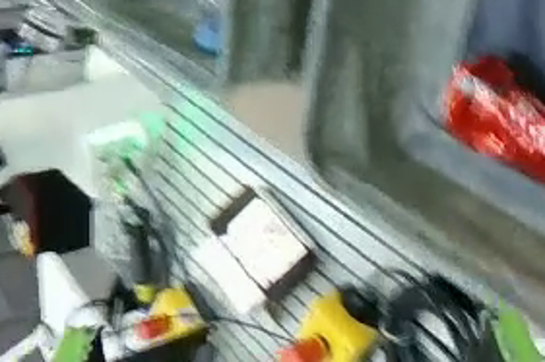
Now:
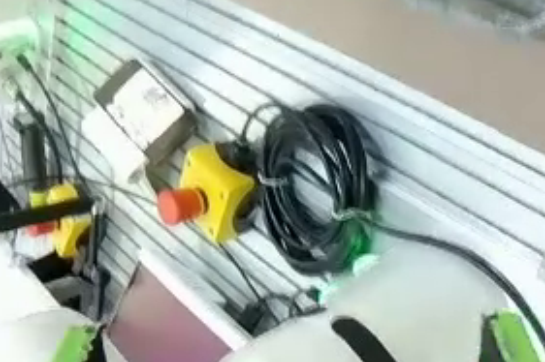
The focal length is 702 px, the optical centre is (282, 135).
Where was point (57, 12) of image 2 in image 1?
[164, 116]
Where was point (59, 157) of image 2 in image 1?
[166, 253]
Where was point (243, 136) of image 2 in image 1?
[368, 284]
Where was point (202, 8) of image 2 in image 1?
hidden
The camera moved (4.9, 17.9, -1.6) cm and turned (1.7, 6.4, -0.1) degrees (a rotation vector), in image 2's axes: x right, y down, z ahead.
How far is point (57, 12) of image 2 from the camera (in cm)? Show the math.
Match in image 1: (164, 116)
Lens distortion: too large to triangulate
Depth: about 97.6 cm
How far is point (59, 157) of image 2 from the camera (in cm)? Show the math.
Match in image 1: (166, 253)
Lens distortion: too large to triangulate
Depth: about 102.0 cm
